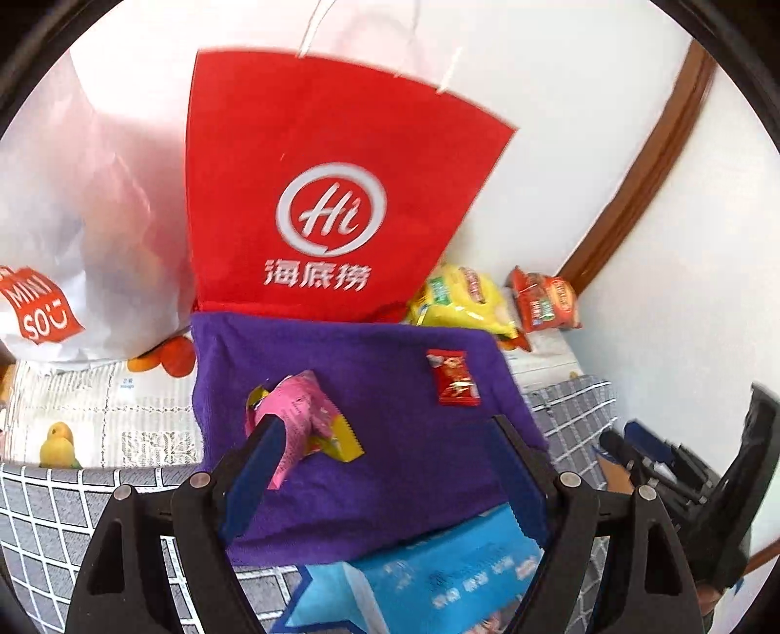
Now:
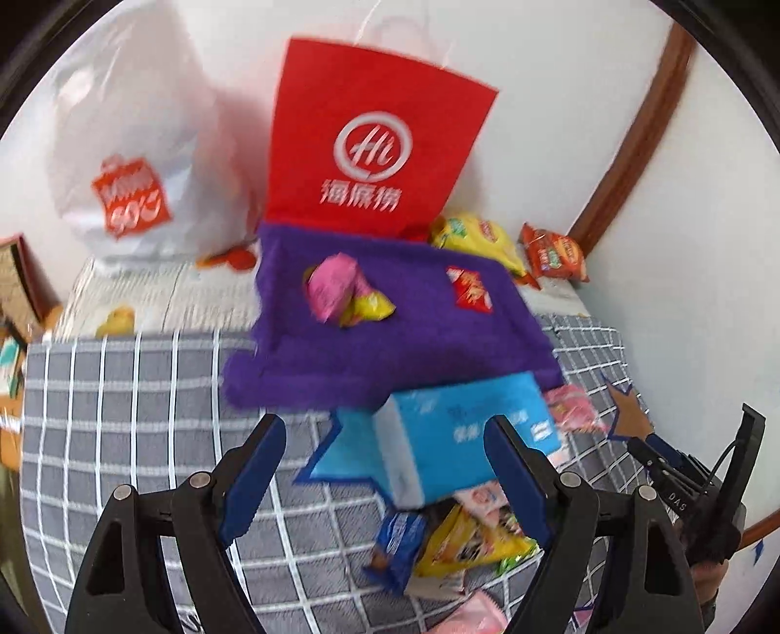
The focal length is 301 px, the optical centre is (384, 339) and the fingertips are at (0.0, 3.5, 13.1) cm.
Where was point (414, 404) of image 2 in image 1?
[389, 579]
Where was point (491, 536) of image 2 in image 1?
out of view
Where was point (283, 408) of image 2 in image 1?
[244, 566]
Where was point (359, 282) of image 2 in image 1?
[316, 411]
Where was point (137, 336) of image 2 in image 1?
[78, 470]
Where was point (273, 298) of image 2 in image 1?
[215, 428]
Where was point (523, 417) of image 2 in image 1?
[507, 563]
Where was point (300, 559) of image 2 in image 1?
out of view
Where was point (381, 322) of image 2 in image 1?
[349, 463]
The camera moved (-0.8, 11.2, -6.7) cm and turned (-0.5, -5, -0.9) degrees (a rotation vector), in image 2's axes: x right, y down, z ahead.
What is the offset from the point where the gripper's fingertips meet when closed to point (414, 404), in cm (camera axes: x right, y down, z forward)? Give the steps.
In image 1: (389, 579)
Lens distortion: too large to triangulate
Depth by eye ≈ 22.1 cm
Right of the camera = (x - centre x) * depth / focal length = (414 - 384) * 22.1 / 301 = 2.2 cm
Down from the camera = (y - centre y) * depth / focal length = (404 - 339) * 22.1 / 301 = 4.8 cm
Offset = (right, down, depth) - fingertips = (2.2, 4.8, 22.1) - (0.0, 3.5, 13.1) = (2.2, 1.3, 9.0) cm
Between the fingers? no
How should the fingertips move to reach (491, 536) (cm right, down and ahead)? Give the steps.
In image 1: out of view, so can't triangulate
Depth by eye ≈ 16.7 cm
Right of the camera ≈ 7.4 cm
Down from the camera ≈ 13.8 cm
Offset = (right, down, depth) - fingertips = (7.4, 13.8, 16.7) - (0.0, 3.5, 13.1) = (7.4, 10.3, 3.6) cm
Between the fingers? no
